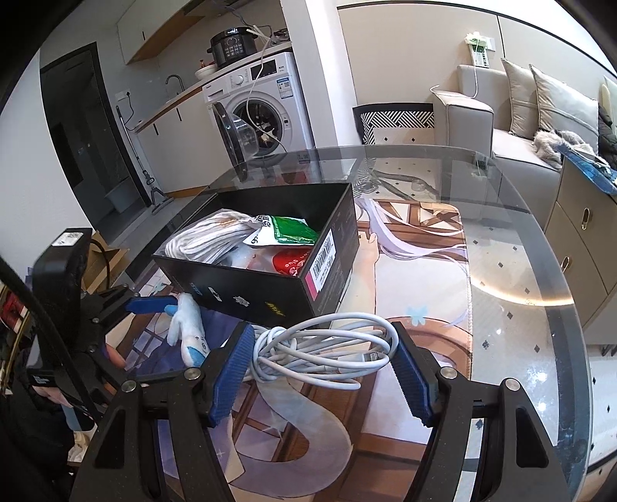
Q: Tell me the distance between the camera and the spot at pixel column 214, row 329.
A: It's roughly 20.9 cm from the lens.
Q: What's the straight distance from the spot at pixel column 203, row 316 over to the spot at pixel column 372, row 68?
A: About 165.4 cm.
Q: Length of the straight line joining the spot at pixel column 486, row 271 and the spot at pixel column 420, row 372?
A: Close to 17.7 cm.
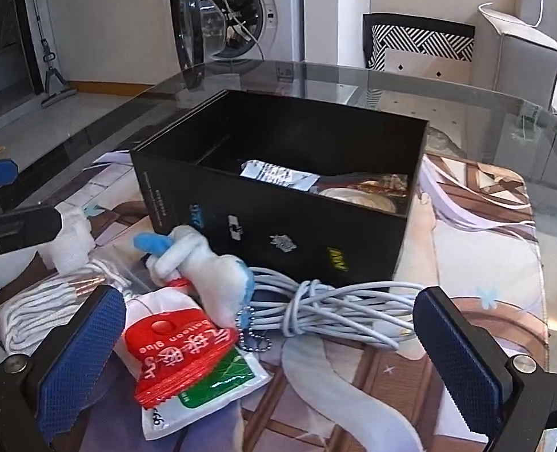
Q: Tell me the distance between the camera and the spot at pixel column 249, row 348.
A: It's roughly 18.4 cm from the lens.
Q: What's the straight distance from the spot at pixel column 231, row 363 over to the spot at pixel column 249, row 348?
A: About 1.6 cm.
Q: Length of the straight line joining the spot at pixel column 215, row 220 and the spot at pixel column 244, row 433?
A: Close to 12.7 cm.
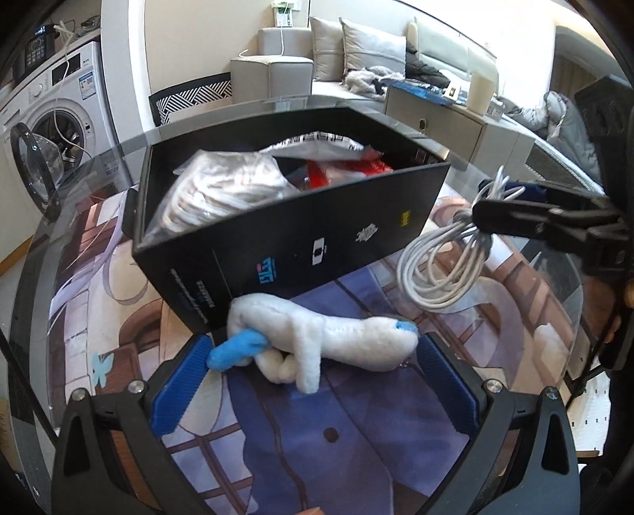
Q: Tell me the distance between the camera and the spot at pixel column 135, row 349.
A: It's roughly 11.5 cm from the lens.
Q: What's the straight distance from the spot at pixel column 298, row 313 over to the spot at pixel column 203, row 155?
A: About 11.2 cm.
Q: Length of the straight line joining the spot at pixel column 189, row 87 and the spot at pixel column 236, row 109?
A: Close to 111.1 cm.
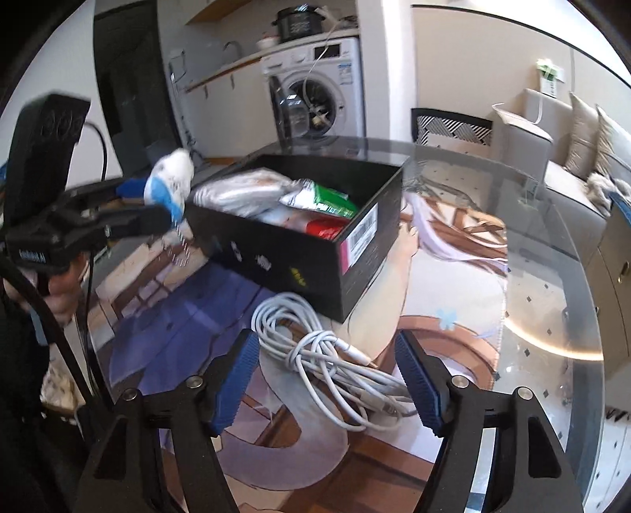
Q: Tell me the distance between the camera and the spot at pixel column 205, row 326.
A: It's roughly 18.0 cm from the lens.
Q: What's the straight distance from the spot at pixel column 205, row 326 over to the spot at pixel column 515, row 212?
A: About 54.6 cm.
Q: Length of the straight line joining the spot at pixel column 148, row 159 and the spot at pixel column 447, row 134?
A: Close to 344.5 cm.
